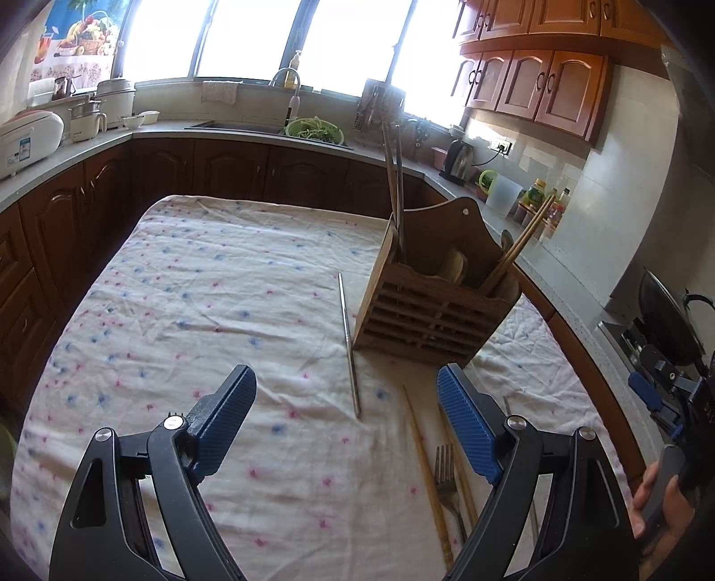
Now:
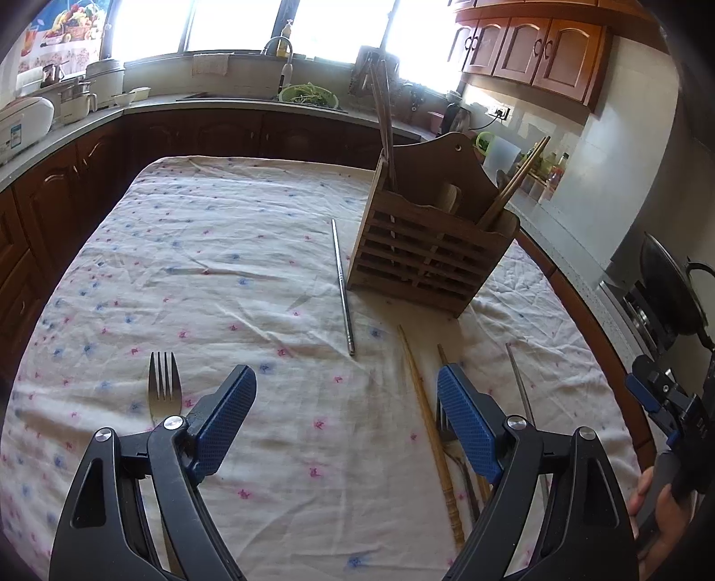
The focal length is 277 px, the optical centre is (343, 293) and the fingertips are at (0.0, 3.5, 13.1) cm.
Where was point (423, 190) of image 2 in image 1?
[430, 254]
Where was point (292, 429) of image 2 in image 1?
[303, 486]
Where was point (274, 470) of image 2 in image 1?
[287, 522]
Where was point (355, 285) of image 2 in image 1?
[361, 346]
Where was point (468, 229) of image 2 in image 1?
[472, 297]
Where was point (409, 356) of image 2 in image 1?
[411, 415]
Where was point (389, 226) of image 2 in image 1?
[397, 295]
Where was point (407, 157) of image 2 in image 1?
[416, 224]
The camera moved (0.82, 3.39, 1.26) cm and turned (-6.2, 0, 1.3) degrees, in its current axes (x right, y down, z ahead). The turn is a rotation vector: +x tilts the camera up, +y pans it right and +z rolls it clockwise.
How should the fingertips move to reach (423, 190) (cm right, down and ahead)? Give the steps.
Same point in image 1: (430, 254)
Lens distortion: too large to triangulate
Depth by eye ≈ 27.2 cm
Right of the camera ≈ 8.5 cm
Down from the camera ≈ -11.0 cm
Offset = (right, down, depth) − fingertips = (8.5, -11.0, 27.2) − (0.0, 3.5, 13.1) = (8.5, -14.5, 14.1) cm
Is that point where the fingertips would close? no
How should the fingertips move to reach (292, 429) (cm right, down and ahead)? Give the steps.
Same point in image 1: (303, 486)
Lens distortion: too large to triangulate
Depth by eye ≈ 17.7 cm
Right of the camera ≈ -3.6 cm
Down from the camera ≈ 9.7 cm
Offset = (right, down, depth) − fingertips = (-3.6, 9.7, 17.7) − (0.0, 3.5, 13.1) = (-3.6, 6.2, 4.6) cm
Is that point where the fingertips would close? no
